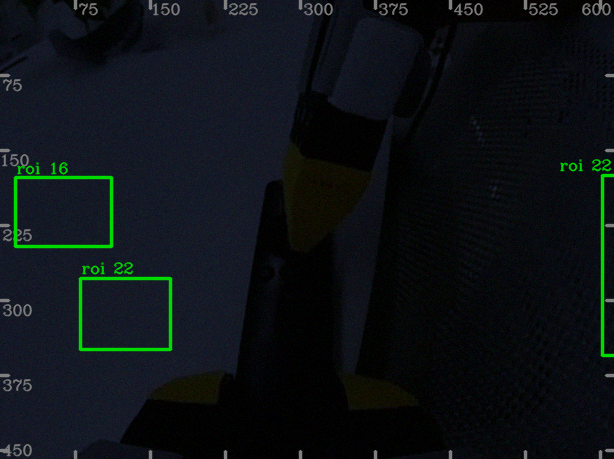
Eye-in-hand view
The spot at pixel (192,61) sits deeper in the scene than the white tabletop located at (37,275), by 220 millimeters.
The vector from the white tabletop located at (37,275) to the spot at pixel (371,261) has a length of 199 millimeters.
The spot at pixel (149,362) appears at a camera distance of 127 millimeters.
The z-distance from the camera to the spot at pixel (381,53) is 81 millimeters.
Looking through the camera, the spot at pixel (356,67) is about 84 millimeters away.
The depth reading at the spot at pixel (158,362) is 128 millimeters.
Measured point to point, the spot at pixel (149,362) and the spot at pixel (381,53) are 151 millimeters apart.
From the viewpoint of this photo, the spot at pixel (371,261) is 165 millimeters away.
